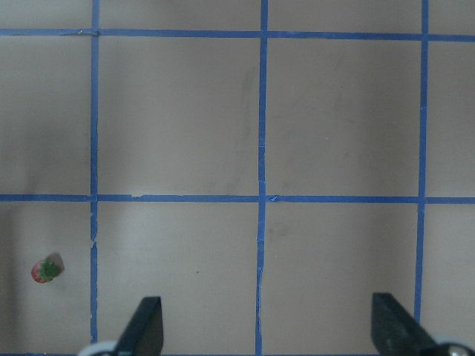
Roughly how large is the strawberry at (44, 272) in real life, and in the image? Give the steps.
Actual span: about 3.1 cm
Endpoints: (36, 263), (51, 279)
Span in pixels = sqrt((51 - 36)^2 + (279 - 263)^2) = 22 px
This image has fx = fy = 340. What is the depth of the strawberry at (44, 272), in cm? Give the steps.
Depth = focal length * actual span / span in pixels = 340 * 3.1 / 22 = 47.9 cm
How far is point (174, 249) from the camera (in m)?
0.50
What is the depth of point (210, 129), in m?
0.50
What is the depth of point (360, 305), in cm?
51.2
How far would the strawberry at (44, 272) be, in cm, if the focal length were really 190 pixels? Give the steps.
Depth = focal length * actual span / span in pixels = 190 * 3.1 / 22 = 26.8 cm
